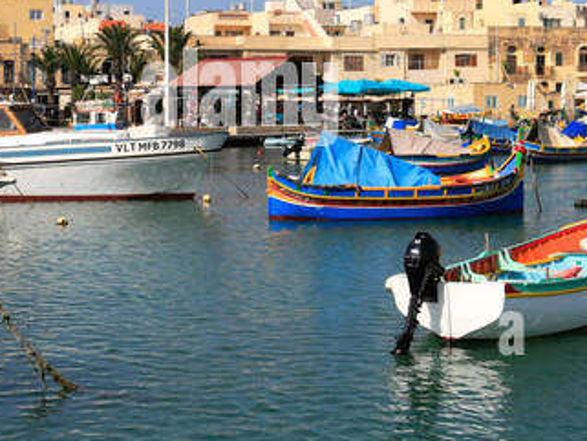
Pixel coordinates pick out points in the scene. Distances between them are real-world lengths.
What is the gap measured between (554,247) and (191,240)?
13.2 metres

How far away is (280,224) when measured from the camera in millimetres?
41372

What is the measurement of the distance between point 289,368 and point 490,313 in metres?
3.06

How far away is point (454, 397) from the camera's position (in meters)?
19.3

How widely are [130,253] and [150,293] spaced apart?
21.0ft

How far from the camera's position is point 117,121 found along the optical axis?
6438 centimetres

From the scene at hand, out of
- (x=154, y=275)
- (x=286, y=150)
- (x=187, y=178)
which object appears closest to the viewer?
(x=154, y=275)

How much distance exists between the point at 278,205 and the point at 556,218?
871 cm

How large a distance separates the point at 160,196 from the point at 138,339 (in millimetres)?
23789

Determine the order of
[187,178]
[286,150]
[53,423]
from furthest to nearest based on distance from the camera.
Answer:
[286,150] > [187,178] > [53,423]

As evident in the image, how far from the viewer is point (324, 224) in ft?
135

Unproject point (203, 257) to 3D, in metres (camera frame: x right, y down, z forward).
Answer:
(-2.03, 0.82, 34.07)

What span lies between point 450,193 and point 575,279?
19.5 m

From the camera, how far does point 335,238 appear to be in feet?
124

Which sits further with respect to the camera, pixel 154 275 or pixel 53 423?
pixel 154 275

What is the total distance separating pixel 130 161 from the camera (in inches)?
1805

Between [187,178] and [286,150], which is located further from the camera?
[286,150]

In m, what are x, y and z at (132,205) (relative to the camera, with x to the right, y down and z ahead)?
(-4.89, -0.45, 45.70)

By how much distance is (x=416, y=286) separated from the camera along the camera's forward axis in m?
21.8

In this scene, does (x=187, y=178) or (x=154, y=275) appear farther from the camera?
(x=187, y=178)

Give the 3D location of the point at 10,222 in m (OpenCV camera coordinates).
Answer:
(-7.74, 0.05, 41.07)

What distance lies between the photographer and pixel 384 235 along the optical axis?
38.5 metres

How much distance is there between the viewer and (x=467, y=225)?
1665 inches
